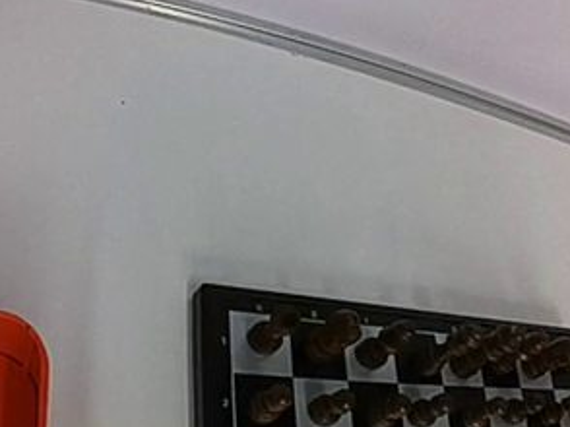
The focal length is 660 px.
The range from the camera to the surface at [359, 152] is 0.45 m.
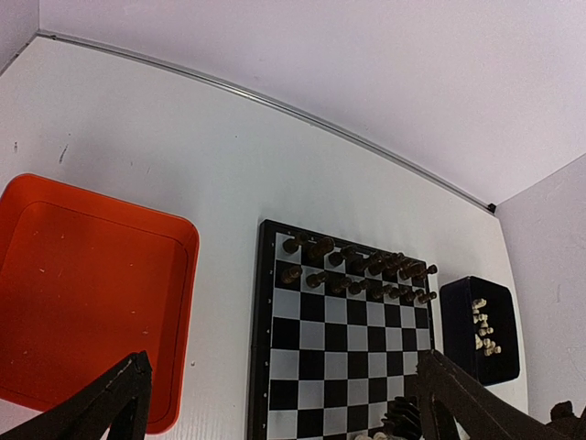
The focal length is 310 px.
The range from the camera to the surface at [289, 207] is 0.40 m.
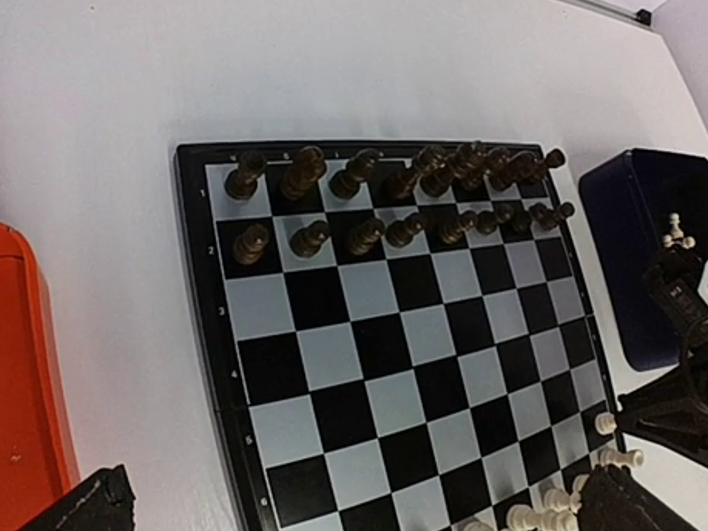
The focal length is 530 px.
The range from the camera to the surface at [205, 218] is 0.27 m.
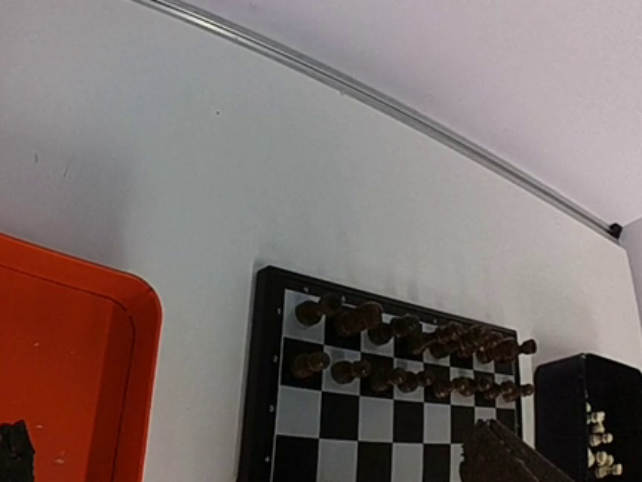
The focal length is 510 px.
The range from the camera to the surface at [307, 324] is 0.33 m.
